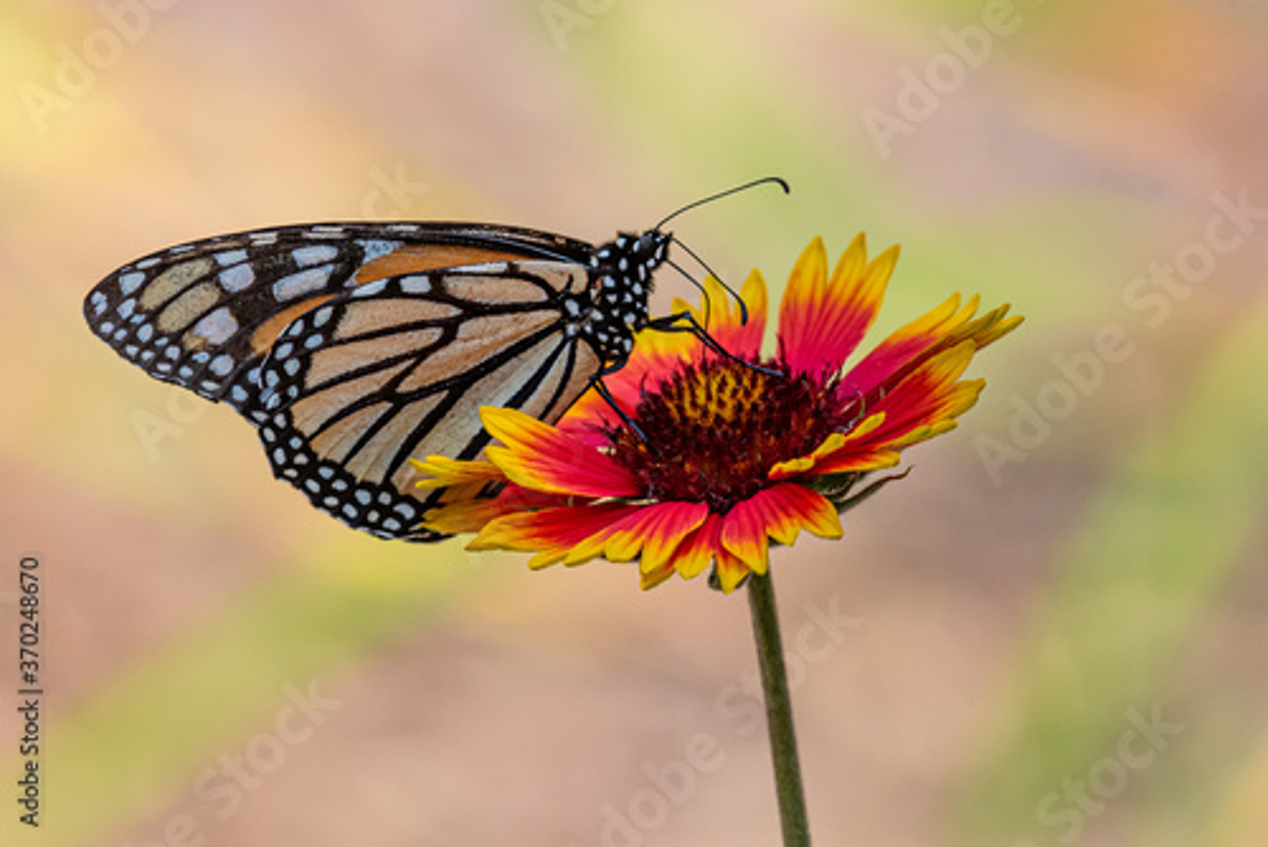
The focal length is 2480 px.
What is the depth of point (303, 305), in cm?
25.6
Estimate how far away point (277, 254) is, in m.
0.255
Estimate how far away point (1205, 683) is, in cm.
33.9
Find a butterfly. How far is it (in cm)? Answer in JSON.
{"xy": [384, 343], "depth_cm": 25.6}
